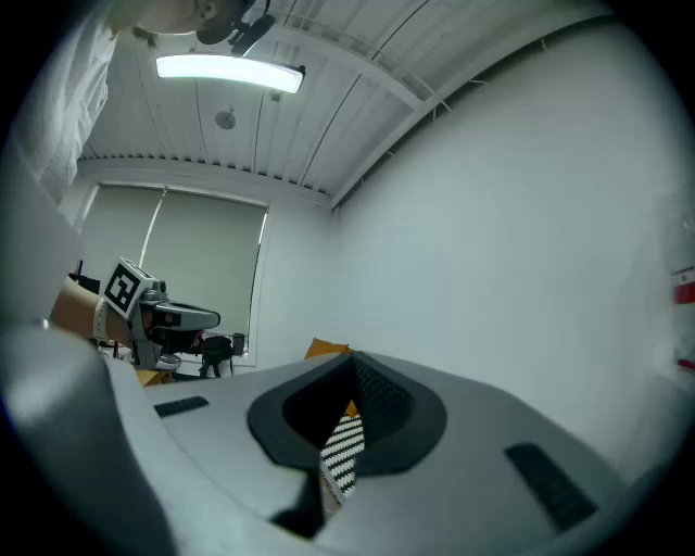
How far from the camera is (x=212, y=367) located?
1392 millimetres

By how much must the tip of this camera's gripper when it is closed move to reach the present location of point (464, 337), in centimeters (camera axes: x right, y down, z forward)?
(58.1, 26.6, 62.3)

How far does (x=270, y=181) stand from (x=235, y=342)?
7.337 ft

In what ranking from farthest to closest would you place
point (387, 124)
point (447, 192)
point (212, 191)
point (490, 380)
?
point (212, 191) → point (387, 124) → point (447, 192) → point (490, 380)

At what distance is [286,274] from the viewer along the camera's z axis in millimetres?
2086

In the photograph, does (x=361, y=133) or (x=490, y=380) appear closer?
(x=490, y=380)

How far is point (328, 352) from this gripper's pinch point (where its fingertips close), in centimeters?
151.2

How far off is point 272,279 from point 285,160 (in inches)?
61.09

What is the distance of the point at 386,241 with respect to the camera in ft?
4.594

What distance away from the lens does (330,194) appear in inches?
96.54

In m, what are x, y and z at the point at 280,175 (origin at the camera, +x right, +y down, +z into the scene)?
(-1.040, -1.434, 2.014)

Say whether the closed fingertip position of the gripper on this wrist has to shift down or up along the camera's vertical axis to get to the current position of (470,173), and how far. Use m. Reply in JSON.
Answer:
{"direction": "up", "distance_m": 0.662}

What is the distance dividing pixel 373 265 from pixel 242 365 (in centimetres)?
194.4

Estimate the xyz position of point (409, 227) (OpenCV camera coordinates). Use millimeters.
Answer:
(425, -365, 1176)

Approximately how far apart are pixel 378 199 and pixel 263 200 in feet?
5.386

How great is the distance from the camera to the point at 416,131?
3.797 feet

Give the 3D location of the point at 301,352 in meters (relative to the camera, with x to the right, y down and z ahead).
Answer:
(-0.698, 1.025, 2.020)

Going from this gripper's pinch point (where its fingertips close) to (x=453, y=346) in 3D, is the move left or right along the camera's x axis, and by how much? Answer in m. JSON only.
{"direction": "right", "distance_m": 0.548}

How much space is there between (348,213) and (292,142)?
3.662ft

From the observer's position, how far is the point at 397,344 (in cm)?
112.3

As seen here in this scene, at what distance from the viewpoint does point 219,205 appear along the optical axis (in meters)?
1.844

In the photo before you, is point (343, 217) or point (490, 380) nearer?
point (490, 380)

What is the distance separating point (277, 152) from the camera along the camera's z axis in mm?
1612

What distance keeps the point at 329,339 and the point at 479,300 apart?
188.7 cm

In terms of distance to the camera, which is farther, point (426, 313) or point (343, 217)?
point (343, 217)

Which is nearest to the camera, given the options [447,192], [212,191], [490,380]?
[490,380]

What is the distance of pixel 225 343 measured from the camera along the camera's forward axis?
154.7 centimetres
